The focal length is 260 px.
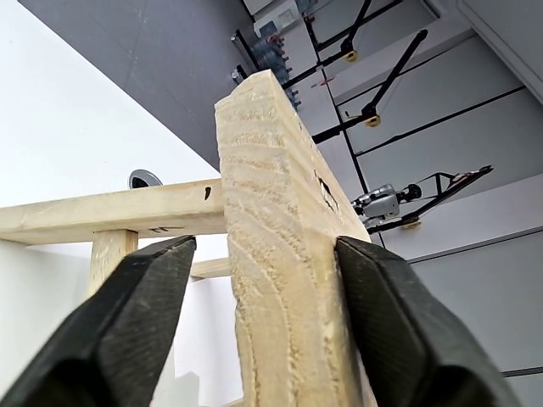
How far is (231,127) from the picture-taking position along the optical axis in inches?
4.07

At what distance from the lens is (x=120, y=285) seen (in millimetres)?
62

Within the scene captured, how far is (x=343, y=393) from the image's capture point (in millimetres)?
62

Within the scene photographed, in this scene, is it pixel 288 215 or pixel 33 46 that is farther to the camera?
pixel 33 46

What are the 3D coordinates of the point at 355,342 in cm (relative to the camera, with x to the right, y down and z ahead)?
(2.5, 3.5, 7.5)

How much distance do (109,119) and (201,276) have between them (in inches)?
8.16

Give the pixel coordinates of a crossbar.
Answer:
(109, 211)

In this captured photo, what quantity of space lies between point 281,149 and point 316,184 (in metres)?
0.03

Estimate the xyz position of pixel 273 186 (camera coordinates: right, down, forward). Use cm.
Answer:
(0.1, -1.2, 8.5)

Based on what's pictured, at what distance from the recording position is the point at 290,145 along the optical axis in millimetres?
100

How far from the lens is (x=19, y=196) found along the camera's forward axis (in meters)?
0.19

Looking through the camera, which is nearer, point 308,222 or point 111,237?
point 308,222

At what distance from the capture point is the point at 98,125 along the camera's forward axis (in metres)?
0.27

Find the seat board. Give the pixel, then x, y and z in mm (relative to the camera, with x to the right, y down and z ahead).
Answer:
(279, 287), at (2, 18, 72)

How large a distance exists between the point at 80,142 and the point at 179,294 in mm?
242

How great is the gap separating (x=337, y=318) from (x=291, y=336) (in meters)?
0.01

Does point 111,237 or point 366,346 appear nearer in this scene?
point 366,346

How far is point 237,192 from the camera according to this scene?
3.50 inches

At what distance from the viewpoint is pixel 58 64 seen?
0.24 meters
